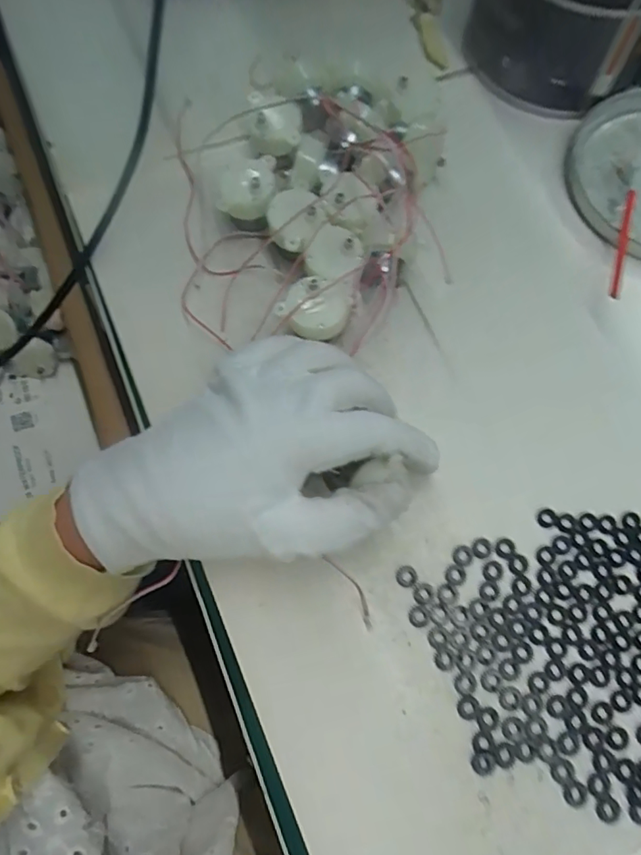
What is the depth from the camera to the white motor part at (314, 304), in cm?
27.1
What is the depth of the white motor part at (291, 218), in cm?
28.5
